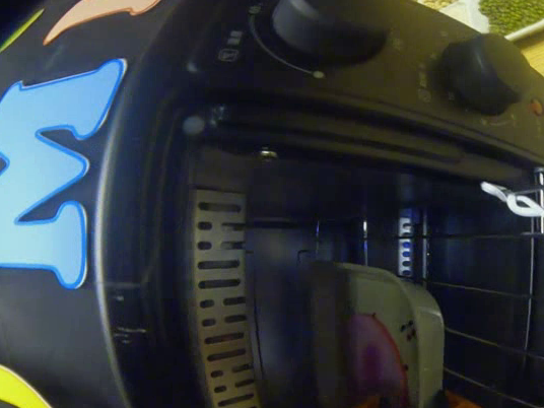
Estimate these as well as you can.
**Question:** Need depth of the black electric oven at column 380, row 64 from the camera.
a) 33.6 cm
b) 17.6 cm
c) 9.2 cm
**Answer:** c

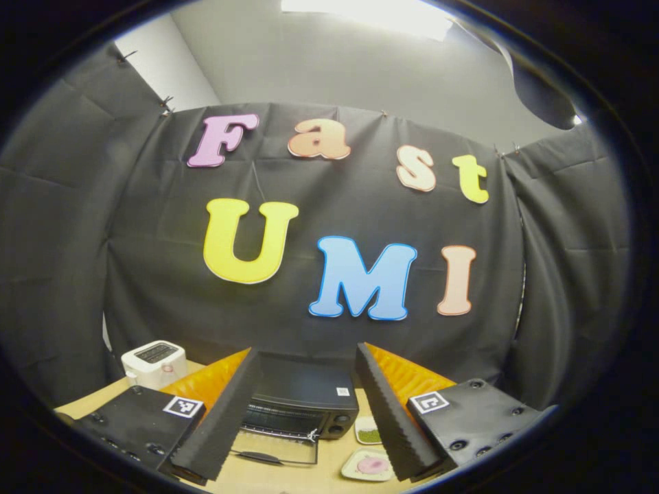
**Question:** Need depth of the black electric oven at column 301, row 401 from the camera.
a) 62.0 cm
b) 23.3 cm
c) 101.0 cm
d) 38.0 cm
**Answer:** d

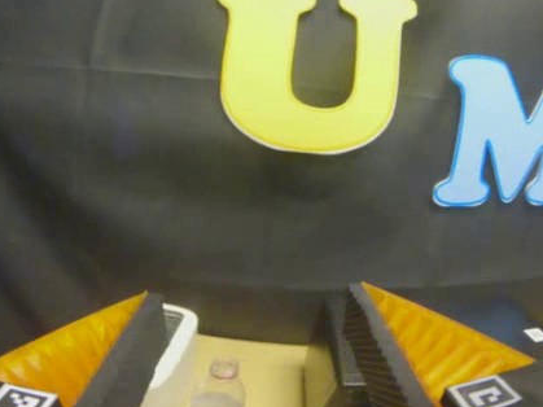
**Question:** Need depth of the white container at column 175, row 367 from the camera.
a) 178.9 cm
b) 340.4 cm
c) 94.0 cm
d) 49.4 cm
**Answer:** d

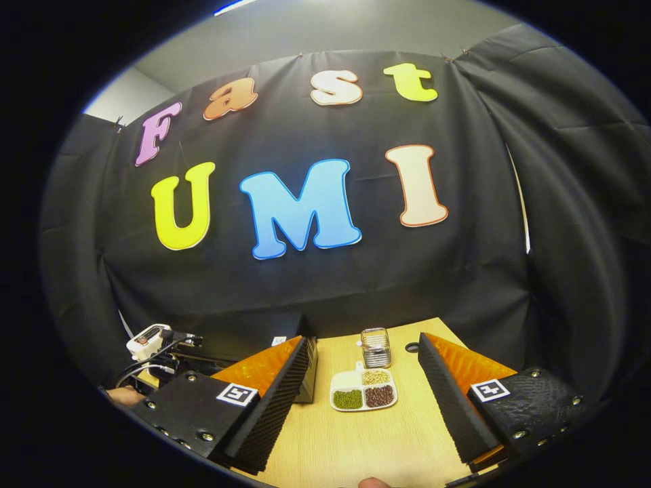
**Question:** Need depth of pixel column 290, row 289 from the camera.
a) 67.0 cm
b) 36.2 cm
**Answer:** a

